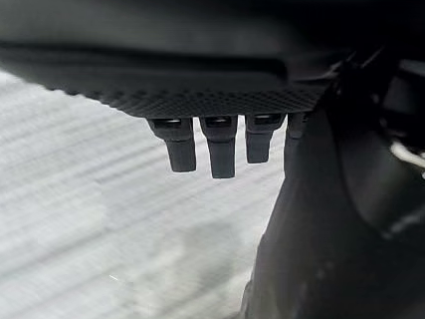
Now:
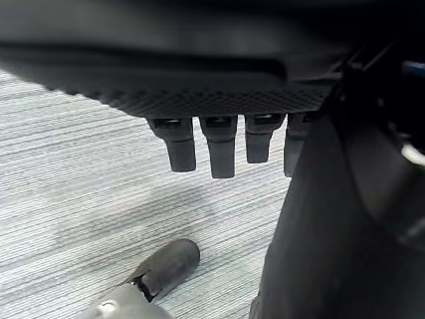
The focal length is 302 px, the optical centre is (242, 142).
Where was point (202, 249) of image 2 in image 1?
hidden
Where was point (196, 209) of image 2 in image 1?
hidden
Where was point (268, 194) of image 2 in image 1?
hidden
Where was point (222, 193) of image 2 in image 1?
hidden
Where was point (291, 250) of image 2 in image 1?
on the gripper
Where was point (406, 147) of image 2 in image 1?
on the gripper
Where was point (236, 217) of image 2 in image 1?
hidden
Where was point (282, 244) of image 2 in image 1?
on the gripper
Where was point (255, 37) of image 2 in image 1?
on the gripper
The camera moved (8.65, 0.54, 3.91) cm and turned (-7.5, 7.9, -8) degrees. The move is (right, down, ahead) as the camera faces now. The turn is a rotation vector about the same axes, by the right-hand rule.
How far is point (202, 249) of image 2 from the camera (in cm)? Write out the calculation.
Same point in image 1: hidden, so can't triangulate
Estimated depth ~ 53.6 cm
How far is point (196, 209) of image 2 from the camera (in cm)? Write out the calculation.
Same point in image 1: hidden, so can't triangulate
Estimated depth ~ 54.8 cm
